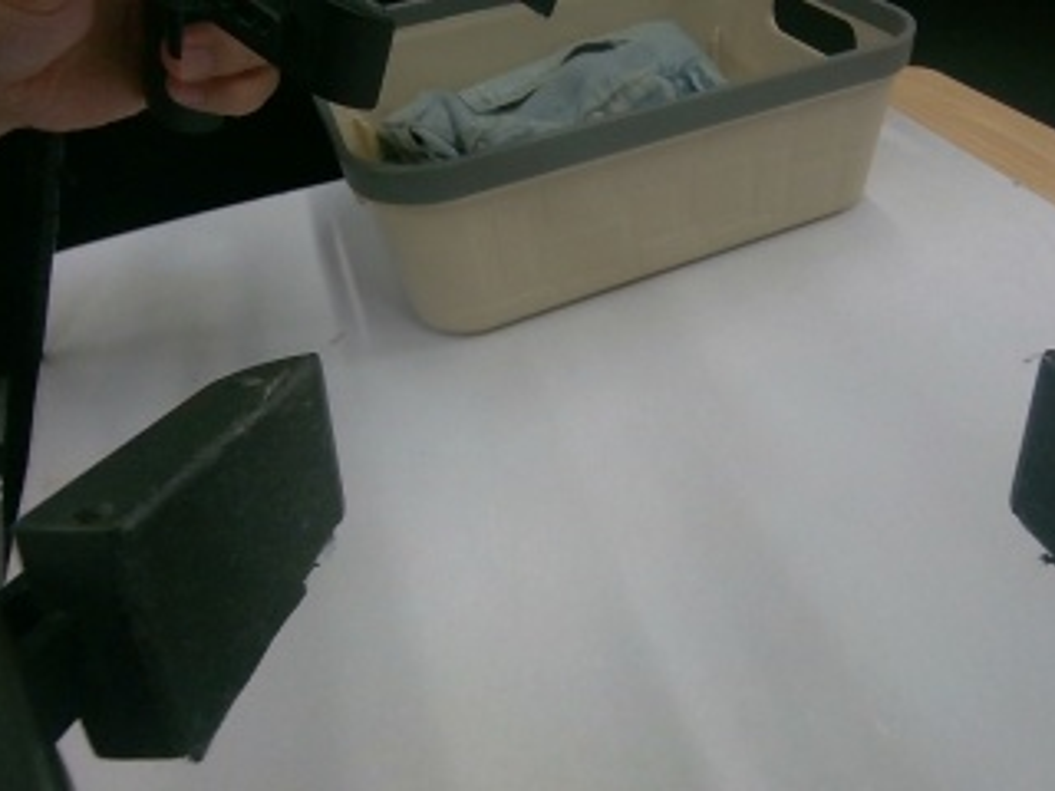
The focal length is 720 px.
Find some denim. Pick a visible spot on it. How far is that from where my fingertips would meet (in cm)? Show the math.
Where the fingertips would meet: at (682, 436), depth ≈ 11.2 cm
Denim: at (624, 74), depth ≈ 35.9 cm
Forward = object depth − fingertip depth = 35.9 − 11.2 = 24.7 cm
Right of the fingertips ≈ -0.9 cm
Down from the fingertips ≈ -16.8 cm
Distance = √(forward² + right² + down²) = √(24.7² + (-0.9)² + (-16.8)²) = 29.9 cm
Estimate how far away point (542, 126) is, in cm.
35.0
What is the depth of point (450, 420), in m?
0.30
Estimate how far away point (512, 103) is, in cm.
40.3
